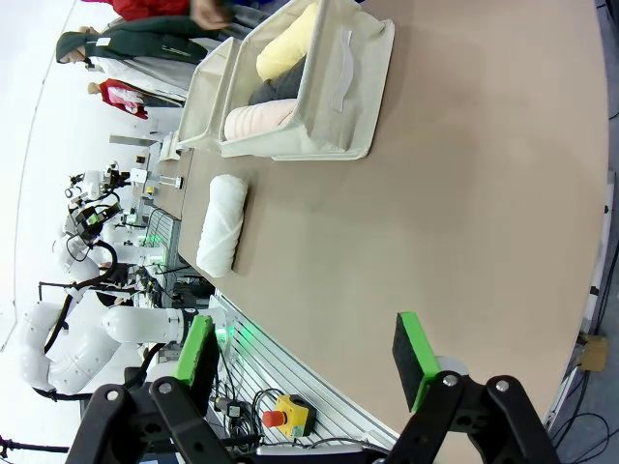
* **the cream-pink towel at (x=256, y=121) camera range (cm):** 50.1
* **the pale yellow towel at (x=286, y=43) z distance from camera (cm):** 48.1
* **farther from viewpoint the spot at pixel (x=229, y=229) vs the spot at pixel (x=385, y=367):** spot at pixel (x=229, y=229)
